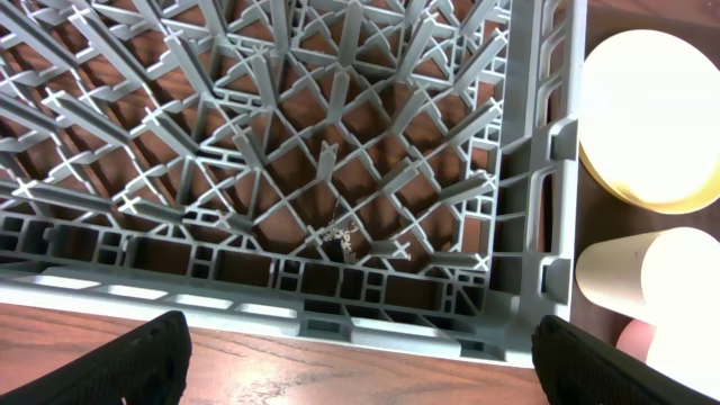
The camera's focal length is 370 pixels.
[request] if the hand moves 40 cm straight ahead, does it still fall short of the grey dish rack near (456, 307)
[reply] No
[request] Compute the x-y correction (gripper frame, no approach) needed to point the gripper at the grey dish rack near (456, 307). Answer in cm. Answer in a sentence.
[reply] Aligning the claw with the grey dish rack near (456, 307) in the gripper's own frame takes 7.9 cm right and 14.1 cm down.
